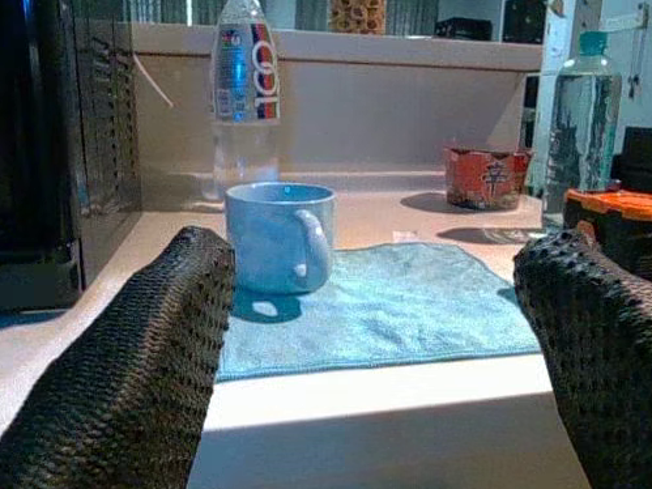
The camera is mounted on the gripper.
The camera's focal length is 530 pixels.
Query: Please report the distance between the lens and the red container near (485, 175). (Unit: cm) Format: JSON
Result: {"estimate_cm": 60.8}
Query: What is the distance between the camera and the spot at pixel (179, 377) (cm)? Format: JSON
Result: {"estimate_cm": 7.0}
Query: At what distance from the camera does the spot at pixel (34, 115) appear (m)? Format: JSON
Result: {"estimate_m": 0.294}
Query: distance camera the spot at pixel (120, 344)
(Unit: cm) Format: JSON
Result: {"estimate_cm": 6.4}
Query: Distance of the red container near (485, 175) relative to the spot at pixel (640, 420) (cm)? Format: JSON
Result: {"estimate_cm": 57.3}
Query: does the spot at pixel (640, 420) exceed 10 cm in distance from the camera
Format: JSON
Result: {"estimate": false}
